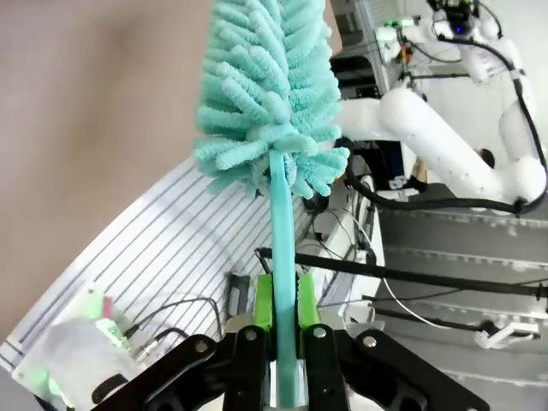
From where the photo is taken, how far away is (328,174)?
0.500 feet

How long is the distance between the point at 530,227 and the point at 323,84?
3.676m

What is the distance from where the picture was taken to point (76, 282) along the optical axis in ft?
1.416

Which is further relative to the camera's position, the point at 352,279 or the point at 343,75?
the point at 343,75

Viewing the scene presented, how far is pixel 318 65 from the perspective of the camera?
0.147 m

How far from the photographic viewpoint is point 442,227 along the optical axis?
10.205 feet

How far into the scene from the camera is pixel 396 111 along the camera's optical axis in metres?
0.636

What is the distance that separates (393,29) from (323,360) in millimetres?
1957

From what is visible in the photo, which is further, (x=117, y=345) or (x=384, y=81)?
(x=384, y=81)

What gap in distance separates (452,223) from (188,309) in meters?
3.261

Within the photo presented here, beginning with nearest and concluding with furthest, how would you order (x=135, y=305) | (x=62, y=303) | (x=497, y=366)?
(x=62, y=303) < (x=135, y=305) < (x=497, y=366)

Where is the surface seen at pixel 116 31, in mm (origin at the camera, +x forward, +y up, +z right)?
(308, 242, -210)

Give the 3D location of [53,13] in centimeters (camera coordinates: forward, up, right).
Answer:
(23.0, 24.1, -26.6)

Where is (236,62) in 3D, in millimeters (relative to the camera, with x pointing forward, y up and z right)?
(134, 75, -21)

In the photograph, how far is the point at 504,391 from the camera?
1.650m

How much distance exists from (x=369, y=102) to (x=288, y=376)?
30.12 inches

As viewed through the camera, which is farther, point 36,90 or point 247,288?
point 247,288

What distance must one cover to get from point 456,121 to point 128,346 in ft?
12.046

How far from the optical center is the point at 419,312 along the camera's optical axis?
8.326ft

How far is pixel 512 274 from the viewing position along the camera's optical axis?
7.708ft

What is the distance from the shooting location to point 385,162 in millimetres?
2119

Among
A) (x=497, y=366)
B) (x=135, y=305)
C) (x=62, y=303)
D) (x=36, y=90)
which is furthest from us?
(x=497, y=366)

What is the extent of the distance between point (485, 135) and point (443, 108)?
1.966 ft
